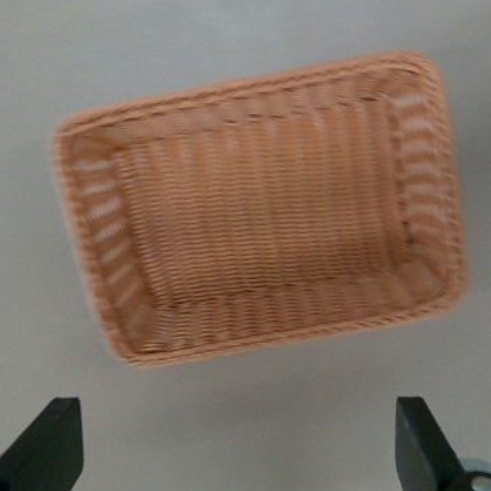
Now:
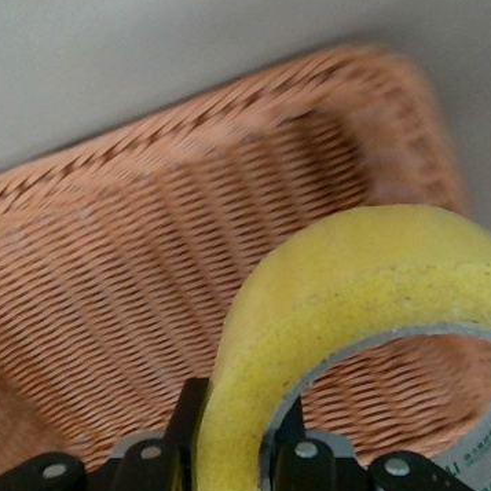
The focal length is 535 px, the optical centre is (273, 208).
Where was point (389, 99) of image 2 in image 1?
[417, 81]
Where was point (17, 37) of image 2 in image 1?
[218, 25]
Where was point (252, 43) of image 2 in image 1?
[343, 52]
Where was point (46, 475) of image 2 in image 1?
on the gripper
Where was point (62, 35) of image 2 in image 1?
[243, 28]
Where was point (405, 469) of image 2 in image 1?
on the gripper
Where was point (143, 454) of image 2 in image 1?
on the gripper
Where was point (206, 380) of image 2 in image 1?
on the gripper
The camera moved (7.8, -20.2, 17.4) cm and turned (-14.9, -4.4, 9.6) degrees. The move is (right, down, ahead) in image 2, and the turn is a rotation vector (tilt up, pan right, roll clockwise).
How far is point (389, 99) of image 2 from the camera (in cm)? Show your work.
In image 1: (417, 81)
Lens distortion: small
Without the rotation = (417, 81) rotated by (14.9, 4.4, -9.6) degrees = (442, -115)
Disparity in y = -115 - 99 = -214 px
Pixels from centre = -115 - 208 = -323 px
Depth = (focal length × move down - pixels from centre × move ahead) / disparity = (535 × (-20.2) - (-323) × 17.4) / (-214) = (-10807 - (-5620.2)) / (-214) = -5186.8 / (-214) = 24.2 cm
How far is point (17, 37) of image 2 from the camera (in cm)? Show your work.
In image 1: (218, 25)
Lens distortion: small
Without the rotation = (218, 25) rotated by (14.9, 4.4, -9.6) degrees = (209, -136)
Disparity in x = 209 - 17 = 192 px
Pixels from centre = 209 - 273 = -64 px
Depth = (focal length × move right - pixels from centre × move ahead) / disparity = (535 × 7.8 - (-64) × 17.4) / 192 = (4173 - (-1113.6)) / 192 = 5286.6 / 192 = 27.5 cm
